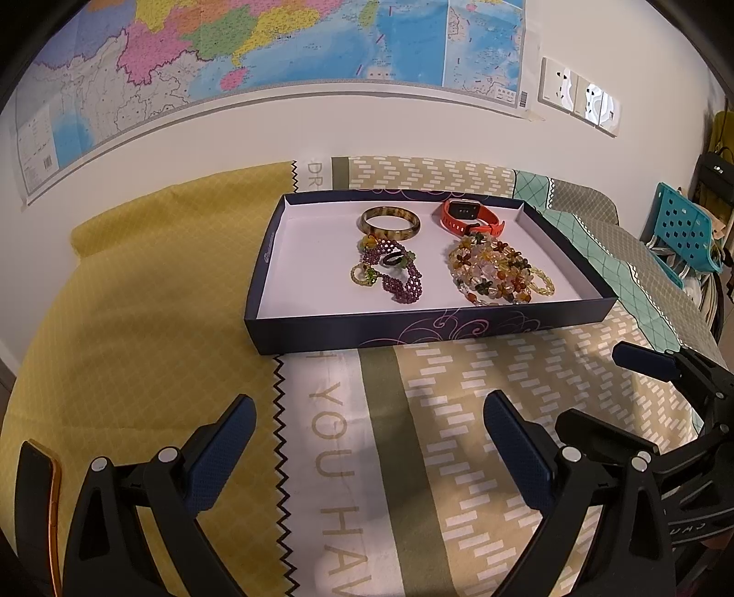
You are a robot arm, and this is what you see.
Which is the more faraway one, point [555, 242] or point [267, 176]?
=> point [267, 176]
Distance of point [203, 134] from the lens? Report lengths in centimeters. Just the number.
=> 27.2
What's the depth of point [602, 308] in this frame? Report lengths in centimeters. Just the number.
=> 18.2
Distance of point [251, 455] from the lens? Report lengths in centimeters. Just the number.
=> 12.5
